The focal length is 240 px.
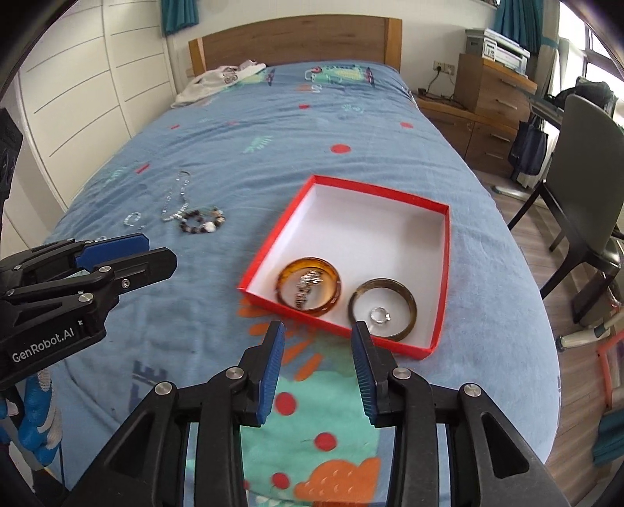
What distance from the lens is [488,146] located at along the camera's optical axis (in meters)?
1.203

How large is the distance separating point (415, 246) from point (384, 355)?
23.5 cm

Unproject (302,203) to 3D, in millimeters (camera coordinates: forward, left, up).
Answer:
(332, 22, 88)

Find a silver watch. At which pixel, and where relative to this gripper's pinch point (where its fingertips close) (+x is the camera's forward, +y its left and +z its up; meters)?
(308, 283), offset (0.143, 0.011, 0.017)

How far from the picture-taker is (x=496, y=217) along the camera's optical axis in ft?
1.147

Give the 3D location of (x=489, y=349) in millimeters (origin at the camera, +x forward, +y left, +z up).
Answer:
(205, -191, -93)

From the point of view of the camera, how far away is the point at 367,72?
0.982 metres

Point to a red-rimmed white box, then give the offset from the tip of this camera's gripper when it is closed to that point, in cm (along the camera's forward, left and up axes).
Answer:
(364, 234), offset (18.8, -6.2, 7.9)

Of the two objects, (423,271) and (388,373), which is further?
(423,271)

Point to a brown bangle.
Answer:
(410,302)

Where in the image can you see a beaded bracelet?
(203, 224)

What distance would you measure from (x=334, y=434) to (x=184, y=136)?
83.3 centimetres

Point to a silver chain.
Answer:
[176, 199]

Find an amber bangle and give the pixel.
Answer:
(334, 281)

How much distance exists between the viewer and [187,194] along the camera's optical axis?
0.400m

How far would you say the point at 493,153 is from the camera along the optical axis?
48.26 inches

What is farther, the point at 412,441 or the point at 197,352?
the point at 197,352

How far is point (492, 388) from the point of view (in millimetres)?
177

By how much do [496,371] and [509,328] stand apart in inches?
2.48

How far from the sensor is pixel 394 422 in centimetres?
6.5

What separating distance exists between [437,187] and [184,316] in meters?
0.446

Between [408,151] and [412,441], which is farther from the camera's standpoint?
[408,151]

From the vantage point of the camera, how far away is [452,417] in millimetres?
61
